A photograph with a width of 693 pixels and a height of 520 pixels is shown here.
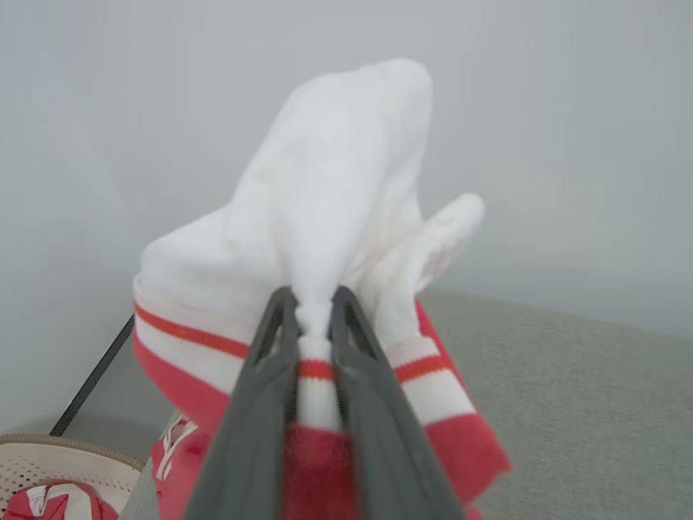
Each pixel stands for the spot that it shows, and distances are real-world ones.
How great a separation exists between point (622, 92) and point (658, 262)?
0.675 feet

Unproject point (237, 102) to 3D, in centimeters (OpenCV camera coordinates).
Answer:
(-12.5, -18.4, 46.4)

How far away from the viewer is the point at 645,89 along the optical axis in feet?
1.121

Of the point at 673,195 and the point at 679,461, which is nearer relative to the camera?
the point at 679,461

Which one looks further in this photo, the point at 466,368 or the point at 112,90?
the point at 112,90

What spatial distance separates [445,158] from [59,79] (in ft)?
1.596

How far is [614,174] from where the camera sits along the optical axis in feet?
1.320

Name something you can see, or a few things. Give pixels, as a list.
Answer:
- garment (326,195)

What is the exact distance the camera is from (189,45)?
1.409 ft

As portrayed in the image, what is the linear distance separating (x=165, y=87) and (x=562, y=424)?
0.536 metres

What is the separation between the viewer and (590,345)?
0.396m

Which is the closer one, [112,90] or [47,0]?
[47,0]

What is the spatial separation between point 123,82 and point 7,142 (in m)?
0.155

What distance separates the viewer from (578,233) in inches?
18.03

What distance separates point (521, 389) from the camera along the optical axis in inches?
14.41

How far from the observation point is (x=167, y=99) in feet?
1.609

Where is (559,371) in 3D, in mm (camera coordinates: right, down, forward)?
(186, 96, 378)

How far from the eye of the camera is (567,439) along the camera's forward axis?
33.8 centimetres
